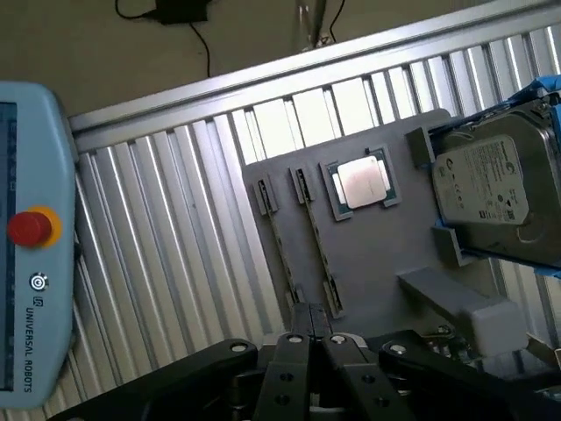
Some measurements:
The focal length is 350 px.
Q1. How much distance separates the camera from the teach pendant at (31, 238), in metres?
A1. Approx. 0.281m.

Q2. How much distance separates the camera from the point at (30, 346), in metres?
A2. Approx. 0.307m.

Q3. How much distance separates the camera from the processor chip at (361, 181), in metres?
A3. Approx. 0.318m.

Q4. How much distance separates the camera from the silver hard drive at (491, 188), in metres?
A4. Approx. 0.241m.

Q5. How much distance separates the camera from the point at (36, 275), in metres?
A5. Approx. 0.302m.

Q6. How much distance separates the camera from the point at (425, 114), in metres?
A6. Approx. 0.332m.

